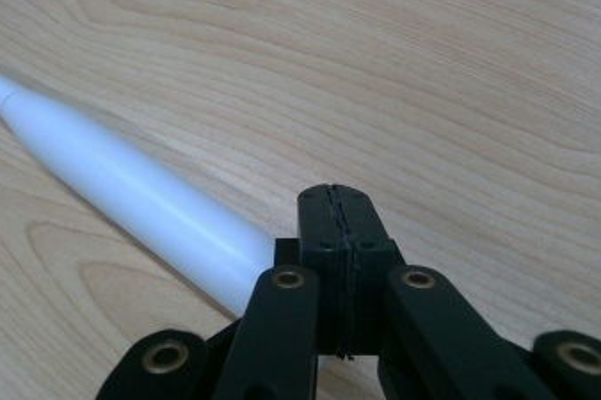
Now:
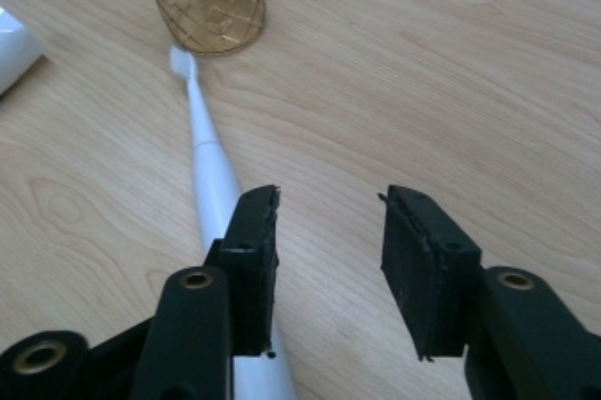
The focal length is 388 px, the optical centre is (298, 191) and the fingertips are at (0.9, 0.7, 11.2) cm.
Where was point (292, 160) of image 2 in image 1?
[218, 71]
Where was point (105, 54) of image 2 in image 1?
out of view
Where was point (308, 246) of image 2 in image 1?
[241, 172]
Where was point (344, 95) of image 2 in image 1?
out of view
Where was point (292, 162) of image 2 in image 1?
[219, 73]
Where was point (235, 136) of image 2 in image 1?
[145, 49]
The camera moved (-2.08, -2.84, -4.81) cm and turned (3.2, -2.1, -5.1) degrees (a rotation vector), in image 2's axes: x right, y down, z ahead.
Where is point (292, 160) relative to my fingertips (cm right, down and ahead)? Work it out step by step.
Same point in image 1: (218, 71)
Lens distortion: small
With the camera's turn undone = (218, 71) rotated by (-3.2, 2.1, 5.1) degrees = (244, 89)
Disparity in y = 89 − 160 = -71 px
Pixels from centre = 89 − 191 = -102 px
Depth = (focal length × move down − pixels from centre × move ahead) / disparity = (388 × (-2.84) − (-102) × (-4.81)) / (-71) = (-1101.92 − 490.62) / (-71) = -1592.54 / (-71) = 22.4 cm
Right of the camera = (x − centre x) × depth / focal length = (292 − 298) × 22.4 / 388 = -0.3 cm
Down from the camera = (y − centre y) × depth / focal length = (160 − 191) × 22.4 / 388 = -1.8 cm
From the fingertips = (right, down, depth) − fingertips = (-0.3, -1.8, 22.4) − (0.9, 0.7, 11.2) = (-1.2, -2.5, 11.2) cm
If I closed now, would that point be between the fingertips? no
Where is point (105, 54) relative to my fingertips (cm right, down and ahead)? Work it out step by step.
Same point in image 1: out of view, so can't triangulate
Depth by eye ≈ 27.3 cm
Right of the camera ≈ -13.7 cm
Down from the camera ≈ -9.8 cm
From the fingertips = (right, down, depth) − fingertips = (-13.7, -9.8, 27.3) − (0.9, 0.7, 11.2) = (-14.6, -10.5, 16.1) cm
If I closed now, would that point be between the fingertips? no
